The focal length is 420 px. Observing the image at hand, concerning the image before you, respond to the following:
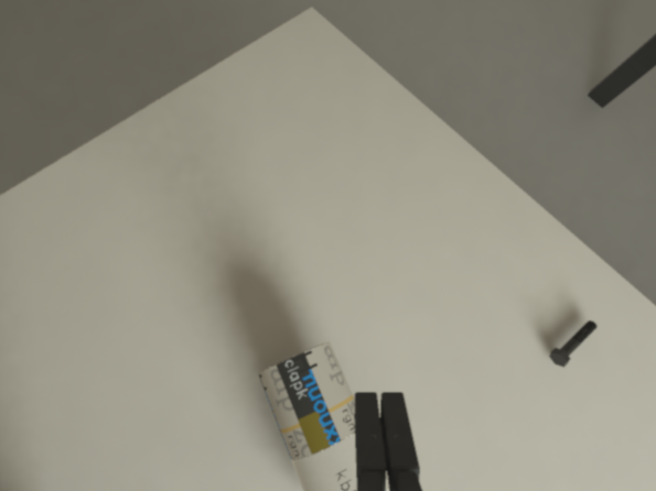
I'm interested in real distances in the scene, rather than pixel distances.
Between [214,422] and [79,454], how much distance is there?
50mm

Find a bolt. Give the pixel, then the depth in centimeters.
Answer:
(572, 345), 23.1 centimeters

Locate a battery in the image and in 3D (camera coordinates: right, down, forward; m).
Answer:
(316,429), at (-0.004, 0.070, 0.159)

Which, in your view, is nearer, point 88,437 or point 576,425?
point 88,437

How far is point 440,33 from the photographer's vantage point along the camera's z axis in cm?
133.6

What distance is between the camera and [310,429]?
0.16 metres

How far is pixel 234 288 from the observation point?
20.4cm

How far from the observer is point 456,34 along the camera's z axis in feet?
4.45

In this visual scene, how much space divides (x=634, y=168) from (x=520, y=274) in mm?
1420

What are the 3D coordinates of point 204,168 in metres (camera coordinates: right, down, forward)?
(-0.064, -0.040, 0.224)

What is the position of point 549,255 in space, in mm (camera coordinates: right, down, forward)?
(139, 7, 260)

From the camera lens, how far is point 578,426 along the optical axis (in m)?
0.22

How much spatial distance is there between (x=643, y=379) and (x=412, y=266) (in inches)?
6.14

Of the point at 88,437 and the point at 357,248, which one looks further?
the point at 357,248

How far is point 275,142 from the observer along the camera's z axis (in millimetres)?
241

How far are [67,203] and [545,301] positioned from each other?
259mm

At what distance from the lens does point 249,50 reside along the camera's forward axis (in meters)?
0.26

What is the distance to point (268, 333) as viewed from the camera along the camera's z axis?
200 mm
